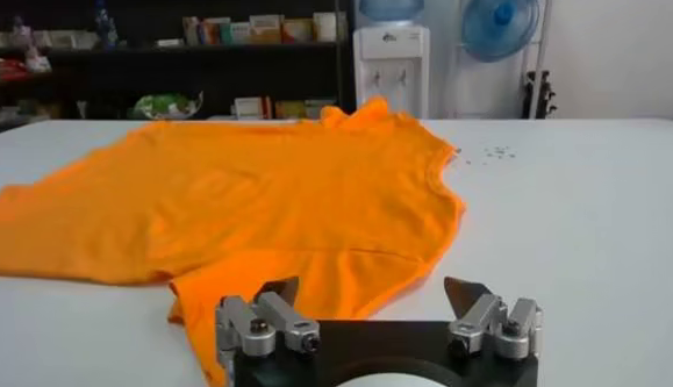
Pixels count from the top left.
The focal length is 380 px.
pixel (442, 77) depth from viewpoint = 181.4 cm
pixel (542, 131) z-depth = 56.5 cm
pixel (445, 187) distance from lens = 41.8 cm
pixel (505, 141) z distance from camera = 54.1 cm
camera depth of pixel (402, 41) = 145.1 cm
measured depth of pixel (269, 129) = 65.1 cm
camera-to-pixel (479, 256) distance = 31.3 cm
